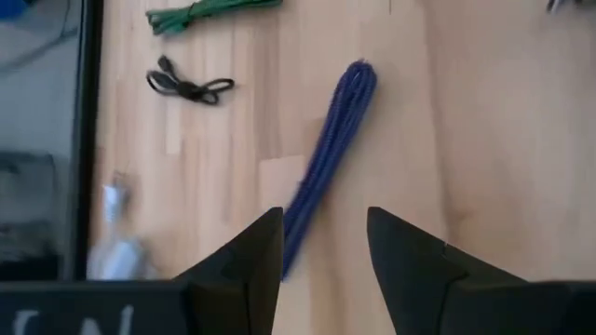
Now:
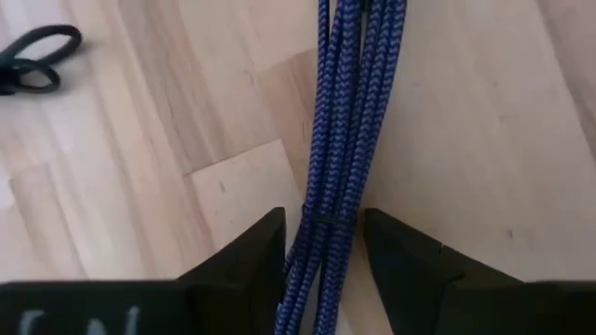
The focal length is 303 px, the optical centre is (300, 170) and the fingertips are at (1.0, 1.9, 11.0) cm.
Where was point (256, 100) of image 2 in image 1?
[300, 132]
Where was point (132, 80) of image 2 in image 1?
[248, 107]
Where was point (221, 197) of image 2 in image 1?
[270, 179]
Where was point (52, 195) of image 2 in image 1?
[196, 153]
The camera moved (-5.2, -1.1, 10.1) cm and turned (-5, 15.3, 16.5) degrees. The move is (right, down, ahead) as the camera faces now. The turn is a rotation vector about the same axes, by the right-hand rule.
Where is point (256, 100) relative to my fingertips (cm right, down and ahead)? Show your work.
In image 1: (300, 132)
Lens distortion: small
With the camera's turn undone = (300, 132) rotated by (5, -15.3, -16.5) degrees = (202, 117)
Parallax in x = 202 - 256 = -54 px
Pixels from centre = 202 - 300 = -98 px
Depth = (focal length * move right - pixels from centre * move ahead) / parallax = (303 * (-5.2) - (-98) * 10.1) / (-54) = (-1575.6 - (-989.8)) / (-54) = -585.8 / (-54) = 10.8 cm
Right of the camera = (x - centre x) * depth / focal length = (256 - 300) * 10.8 / 303 = -1.6 cm
Down from the camera = (y - centre y) * depth / focal length = (100 - 170) * 10.8 / 303 = -2.5 cm
Offset = (right, down, depth) - fingertips = (-1.6, -2.5, 10.8) - (1.0, 1.9, 11.0) = (-2.6, -4.4, -0.2) cm
Between the fingers? no
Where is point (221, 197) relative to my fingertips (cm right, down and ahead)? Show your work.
In image 1: (270, 179)
Lens distortion: small
With the camera's turn undone = (270, 179) rotated by (5, -15.3, -16.5) degrees = (185, 173)
Parallax in x = 185 - 221 = -36 px
Pixels from centre = 185 - 300 = -115 px
Depth = (focal length * move right - pixels from centre * move ahead) / parallax = (303 * (-5.2) - (-115) * 10.1) / (-36) = (-1575.6 - (-1161.5)) / (-36) = -414.1 / (-36) = 11.5 cm
Right of the camera = (x - centre x) * depth / focal length = (221 - 300) * 11.5 / 303 = -3.0 cm
Down from the camera = (y - centre y) * depth / focal length = (197 - 170) * 11.5 / 303 = 1.0 cm
Offset = (right, down, depth) - fingertips = (-3.0, 1.0, 11.5) - (1.0, 1.9, 11.0) = (-4.0, -0.9, 0.5) cm
Between the fingers? maybe
